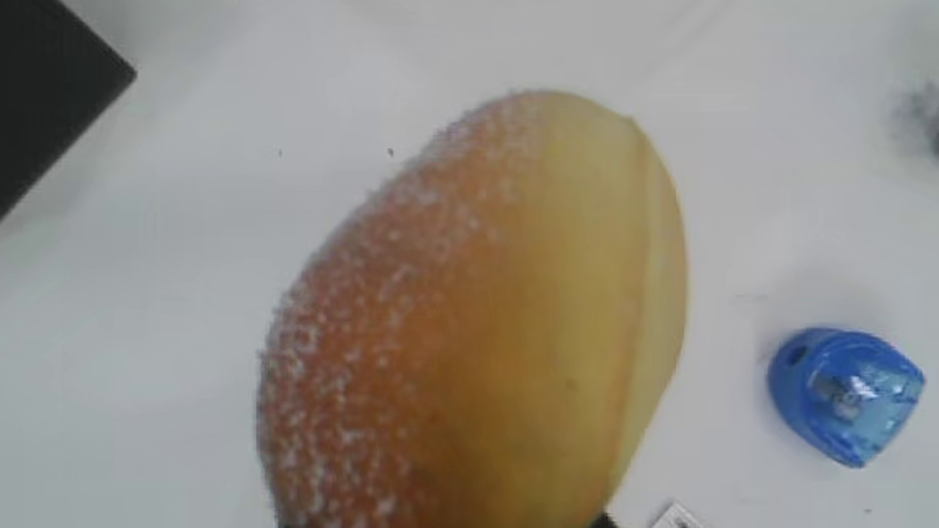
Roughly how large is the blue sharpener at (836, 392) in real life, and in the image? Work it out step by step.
Real size ≈ 3.7 cm
Edge pixels: (802, 438), (878, 337)
Size in the image = sqrt((878 - 802)^2 + (438 - 337)^2) = 126 px
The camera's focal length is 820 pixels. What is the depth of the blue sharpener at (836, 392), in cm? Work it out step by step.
Depth = focal length * real size / size in the image = 820 * 3.7 / 126 = 24.1 cm
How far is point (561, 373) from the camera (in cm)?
9.1
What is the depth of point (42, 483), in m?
0.24
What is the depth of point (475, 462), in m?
0.09
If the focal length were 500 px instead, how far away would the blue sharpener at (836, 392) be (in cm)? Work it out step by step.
Depth = focal length * real size / size in the image = 500 * 3.7 / 126 = 14.7 cm
